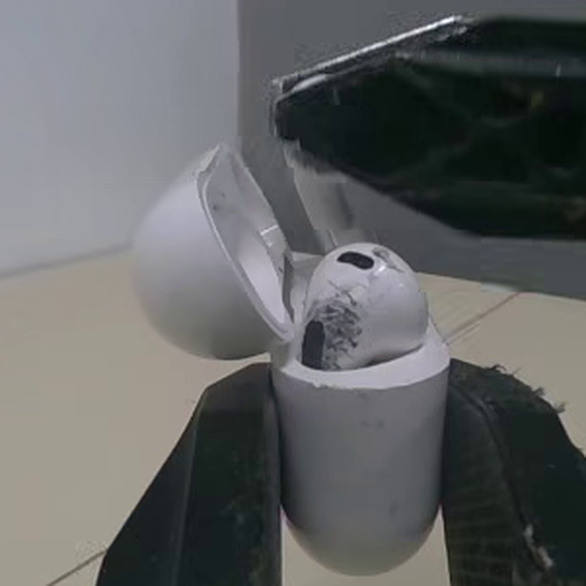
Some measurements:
Please work out how wide the earbud at 365,318 is. Report lengths in mm. Tell me briefly. Looks like 13 millimetres.
How far does the camera sit from the earbud at 365,318 in mm? Tell me briefly. Approximately 81 millimetres.
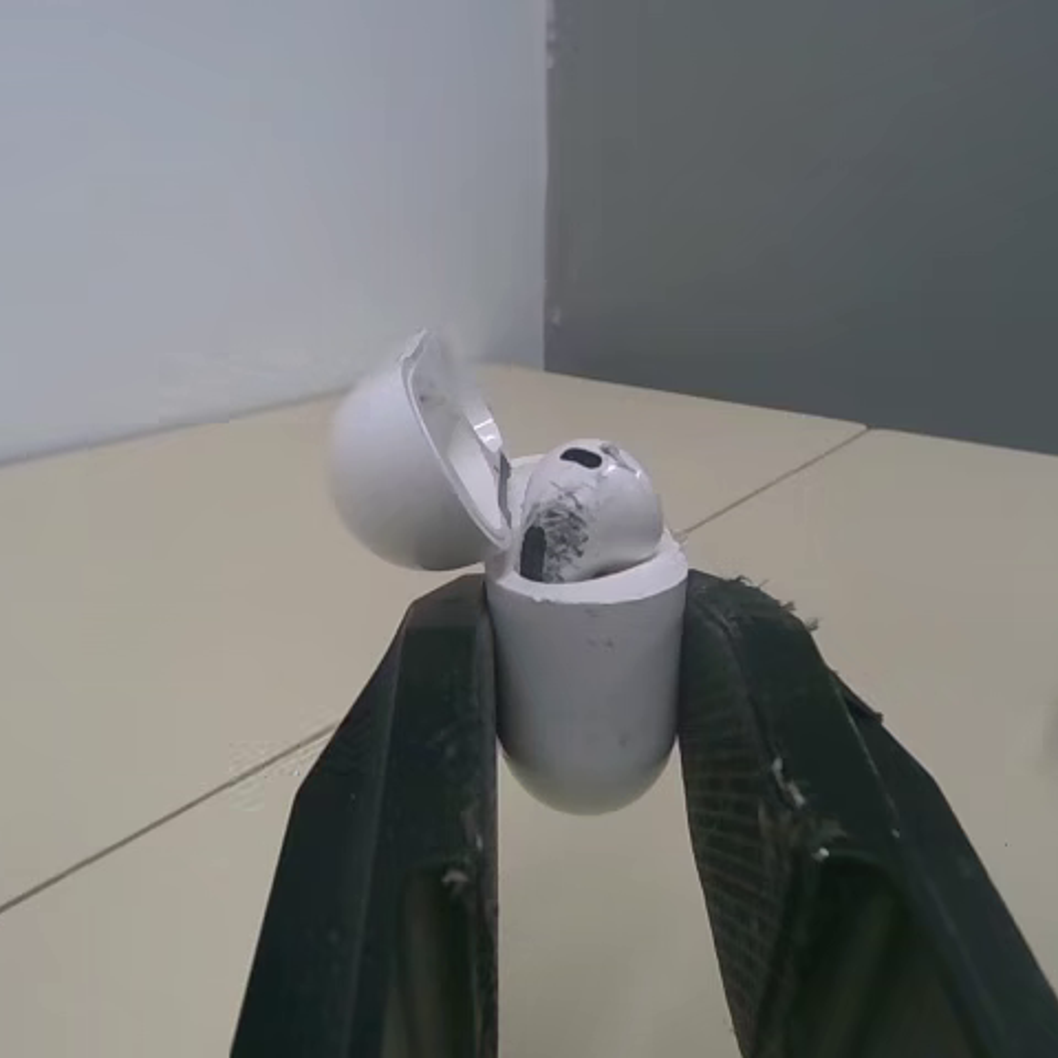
How far does the camera sit from the earbud at 591,512 in mm? Tell me briefly. Approximately 80 millimetres.
